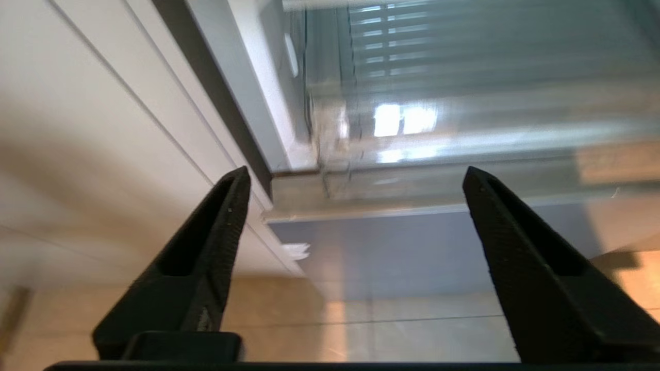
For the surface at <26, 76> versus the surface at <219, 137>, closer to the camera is the surface at <26, 76>.
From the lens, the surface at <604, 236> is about 21.6 inches away.
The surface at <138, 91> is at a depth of 12.8 inches.
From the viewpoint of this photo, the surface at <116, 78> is 12.1 inches away.
